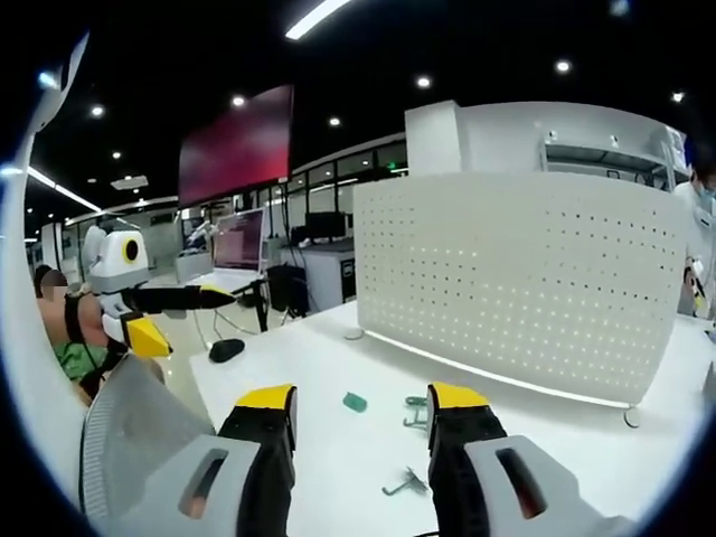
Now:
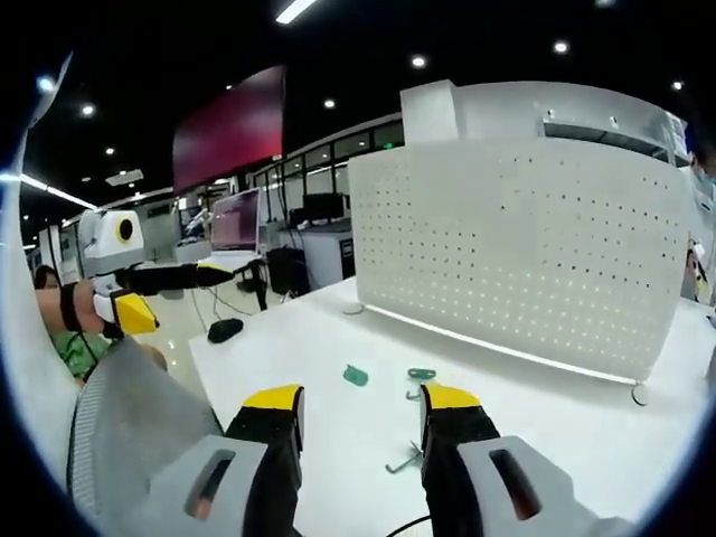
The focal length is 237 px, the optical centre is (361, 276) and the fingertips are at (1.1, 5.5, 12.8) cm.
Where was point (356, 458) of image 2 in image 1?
[354, 480]
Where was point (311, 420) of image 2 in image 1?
[310, 442]
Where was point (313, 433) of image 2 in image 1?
[312, 454]
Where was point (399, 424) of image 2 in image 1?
[396, 450]
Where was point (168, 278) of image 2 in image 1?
[172, 298]
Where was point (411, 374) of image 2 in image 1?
[408, 401]
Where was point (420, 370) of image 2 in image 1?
[417, 398]
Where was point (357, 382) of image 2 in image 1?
[356, 408]
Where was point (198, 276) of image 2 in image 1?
[201, 299]
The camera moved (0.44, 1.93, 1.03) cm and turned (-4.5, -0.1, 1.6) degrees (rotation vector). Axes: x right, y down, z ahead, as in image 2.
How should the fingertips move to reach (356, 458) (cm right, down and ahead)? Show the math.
Match in image 1: (354, 480)
Lens distortion: too large to triangulate
Depth ≈ 21.2 cm
Right of the camera ≈ -0.6 cm
Down from the camera ≈ 20.7 cm
From the fingertips = (right, down, depth) - fingertips = (-0.6, 20.7, 21.2) - (1.1, 5.5, 12.8) = (-1.7, 15.2, 8.4) cm
Is that point where the fingertips would close? no
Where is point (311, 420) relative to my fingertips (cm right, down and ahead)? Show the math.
Match in image 1: (310, 442)
Lens distortion: too large to triangulate
Depth ≈ 27.1 cm
Right of the camera ≈ -6.7 cm
Down from the camera ≈ 19.3 cm
From the fingertips = (right, down, depth) - fingertips = (-6.7, 19.3, 27.1) - (1.1, 5.5, 12.8) = (-7.8, 13.8, 14.3) cm
Is that point where the fingertips would close? no
